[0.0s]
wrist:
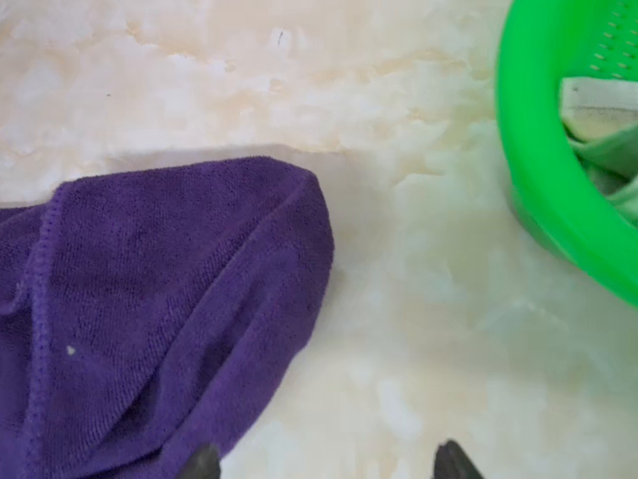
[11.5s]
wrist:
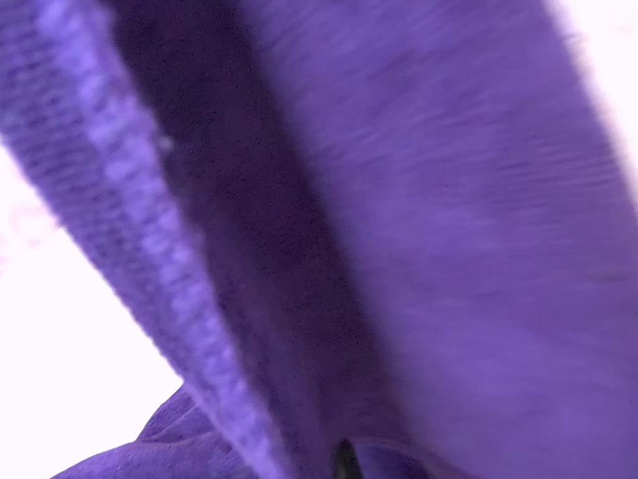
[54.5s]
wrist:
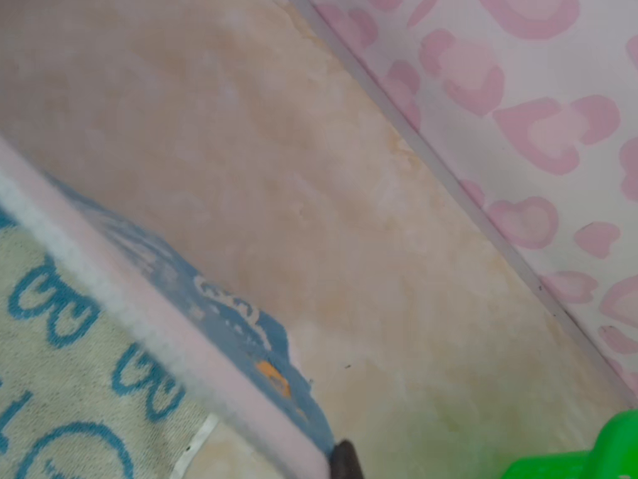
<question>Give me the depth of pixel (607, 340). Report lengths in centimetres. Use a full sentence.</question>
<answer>The z-distance from the camera to pixel (607, 340) is 41.3 cm.</answer>
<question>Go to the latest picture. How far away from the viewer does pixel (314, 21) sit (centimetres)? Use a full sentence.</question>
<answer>Pixel (314, 21) appears at a camera distance of 34.4 cm.</answer>
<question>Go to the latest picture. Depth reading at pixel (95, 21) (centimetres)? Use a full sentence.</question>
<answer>Looking through the camera, pixel (95, 21) is about 25.3 cm away.</answer>
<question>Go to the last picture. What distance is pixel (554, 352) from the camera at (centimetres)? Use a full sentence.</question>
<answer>The image puts pixel (554, 352) at a depth of 36.9 cm.</answer>
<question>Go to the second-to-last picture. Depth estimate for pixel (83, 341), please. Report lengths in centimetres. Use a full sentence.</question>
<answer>From the lens, pixel (83, 341) is about 35.5 cm away.</answer>
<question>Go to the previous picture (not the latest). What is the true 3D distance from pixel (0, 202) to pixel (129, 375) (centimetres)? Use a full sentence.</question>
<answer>The direct distance between pixel (0, 202) and pixel (129, 375) works out to 42.7 cm.</answer>
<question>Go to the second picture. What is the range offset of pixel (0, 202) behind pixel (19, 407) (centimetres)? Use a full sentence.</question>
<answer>The depth gap between pixel (19, 407) and the farther pixel (0, 202) is 24.5 cm.</answer>
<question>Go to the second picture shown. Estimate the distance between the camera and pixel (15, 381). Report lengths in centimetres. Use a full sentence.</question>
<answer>Pixel (15, 381) is at a depth of 35.6 cm.</answer>
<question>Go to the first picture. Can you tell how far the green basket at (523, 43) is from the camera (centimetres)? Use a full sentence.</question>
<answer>The estimated depth of the green basket at (523, 43) from the camera is 11.9 cm.</answer>
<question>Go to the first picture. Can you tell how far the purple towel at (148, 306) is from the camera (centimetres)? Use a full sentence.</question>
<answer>The distance from the camera to the purple towel at (148, 306) comes out to 16.8 cm.</answer>
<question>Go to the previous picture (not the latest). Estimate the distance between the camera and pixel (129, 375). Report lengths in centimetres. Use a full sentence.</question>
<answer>The estimated depth of pixel (129, 375) from the camera is 30.0 cm.</answer>
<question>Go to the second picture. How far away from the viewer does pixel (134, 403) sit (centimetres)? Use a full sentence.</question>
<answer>The estimated depth of pixel (134, 403) from the camera is 28.0 cm.</answer>
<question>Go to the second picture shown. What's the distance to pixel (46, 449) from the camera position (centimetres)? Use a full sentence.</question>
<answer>Pixel (46, 449) has a depth from the camera of 28.6 cm.</answer>
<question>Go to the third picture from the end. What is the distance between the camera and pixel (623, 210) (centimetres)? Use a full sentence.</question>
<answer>Looking through the camera, pixel (623, 210) is about 13.7 cm away.</answer>
